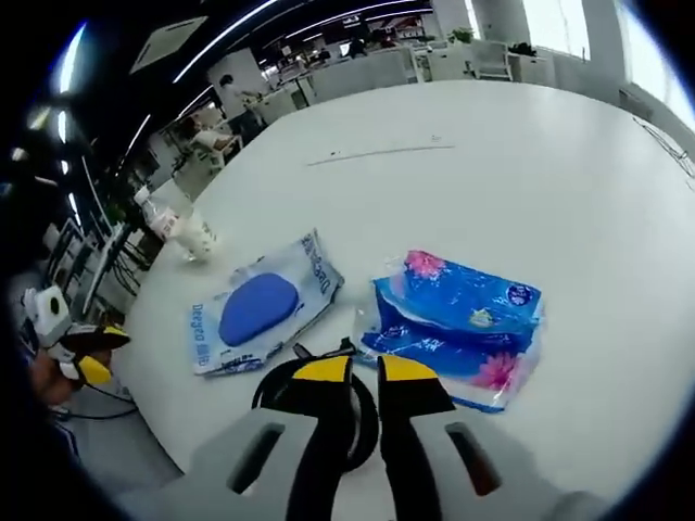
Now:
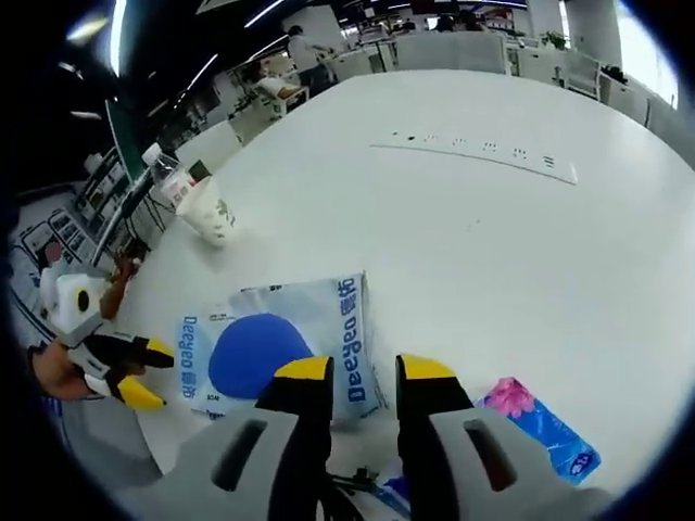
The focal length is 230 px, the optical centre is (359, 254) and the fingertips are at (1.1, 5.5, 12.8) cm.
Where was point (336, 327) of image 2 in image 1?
[306, 265]
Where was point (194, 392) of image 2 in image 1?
[209, 358]
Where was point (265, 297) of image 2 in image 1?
[254, 268]
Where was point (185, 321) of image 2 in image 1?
[193, 309]
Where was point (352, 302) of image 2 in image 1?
[311, 245]
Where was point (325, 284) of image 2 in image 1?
[293, 245]
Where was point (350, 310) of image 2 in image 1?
[311, 249]
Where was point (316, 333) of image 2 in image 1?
[296, 275]
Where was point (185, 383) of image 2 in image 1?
[200, 354]
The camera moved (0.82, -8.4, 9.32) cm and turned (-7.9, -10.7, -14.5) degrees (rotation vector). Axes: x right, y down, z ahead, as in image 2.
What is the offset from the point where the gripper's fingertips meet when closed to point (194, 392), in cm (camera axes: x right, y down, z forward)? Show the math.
In image 1: (209, 358)
Lens distortion: too large to triangulate
Estimated depth ≈ 14.4 cm
Right of the camera ≈ -15.4 cm
Down from the camera ≈ 13.0 cm
From the fingertips = (right, down, depth) - fingertips = (-15.4, 13.0, 14.4) - (1.1, 5.5, 12.8) = (-16.5, 7.5, 1.6) cm
Is that point where the fingertips would close? no
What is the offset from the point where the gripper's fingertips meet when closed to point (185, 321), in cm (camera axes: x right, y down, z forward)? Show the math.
In image 1: (193, 309)
Lens distortion: too large to triangulate
Estimated depth ≈ 18.4 cm
Right of the camera ≈ -18.4 cm
Down from the camera ≈ 7.2 cm
From the fingertips = (right, down, depth) - fingertips = (-18.4, 7.2, 18.4) - (1.1, 5.5, 12.8) = (-19.5, 1.7, 5.6) cm
Is that point where the fingertips would close? no
